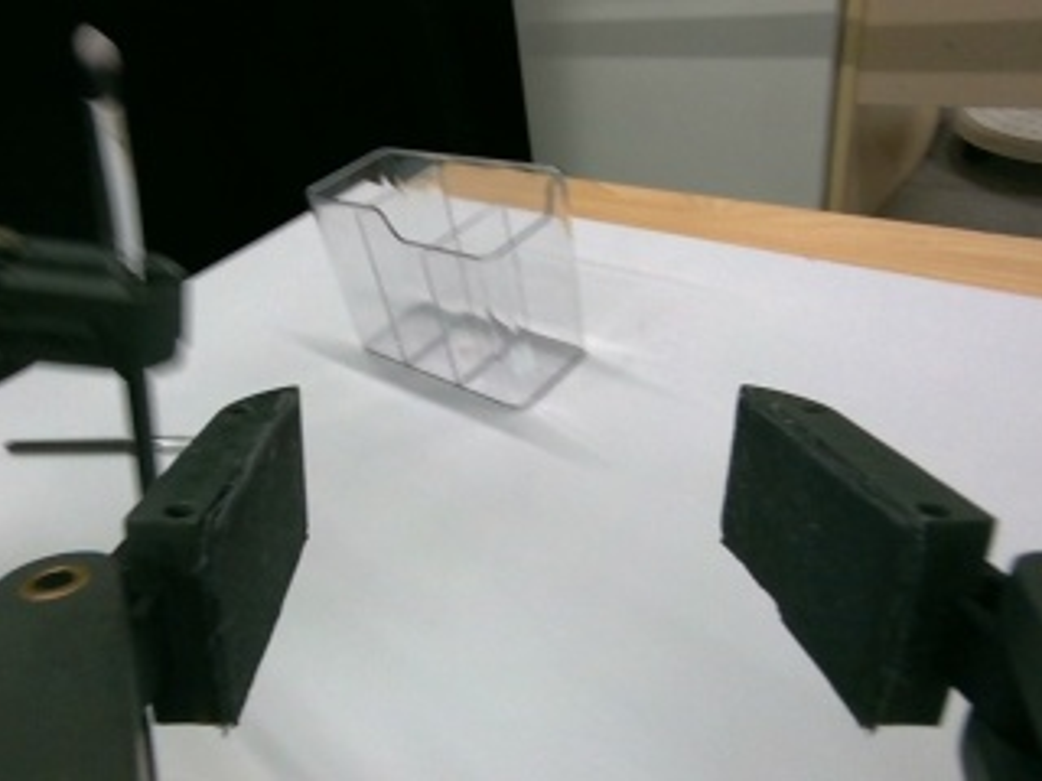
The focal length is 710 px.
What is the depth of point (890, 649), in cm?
6.8
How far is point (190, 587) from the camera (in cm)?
7.0
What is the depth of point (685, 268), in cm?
41.8
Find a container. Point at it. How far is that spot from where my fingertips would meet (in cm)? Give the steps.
Where the fingertips would meet: pixel (510, 430), depth: about 11.2 cm
Container: pixel (444, 226), depth: about 37.6 cm
Ahead = object depth - fingertip depth = 37.6 - 11.2 = 26.4 cm
Right of the fingertips: about -1.4 cm
Down from the fingertips: about -9.3 cm
Distance = sqrt(ahead^2 + right^2 + down^2) = sqrt(26.4^2 + (-1.4)^2 + (-9.3)^2) = 28.0 cm
